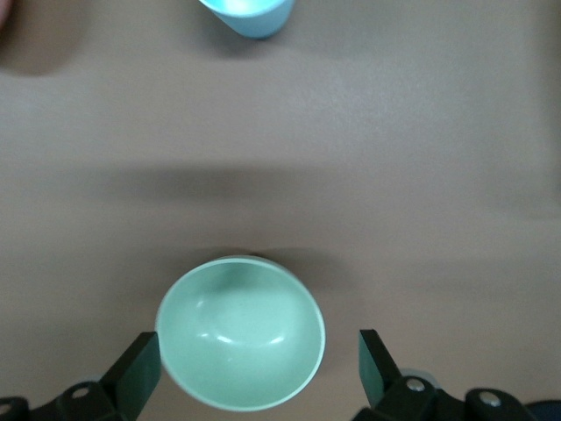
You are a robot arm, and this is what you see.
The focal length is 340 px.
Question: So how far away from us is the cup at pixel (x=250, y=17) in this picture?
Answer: 8.0 inches

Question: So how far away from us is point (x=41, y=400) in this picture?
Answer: 13.6 inches

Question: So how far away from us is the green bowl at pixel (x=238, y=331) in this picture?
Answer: 12.5 inches

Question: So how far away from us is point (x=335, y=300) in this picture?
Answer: 12.3 inches

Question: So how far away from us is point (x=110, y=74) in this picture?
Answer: 11.0 inches

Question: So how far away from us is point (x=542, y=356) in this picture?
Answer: 12.5 inches

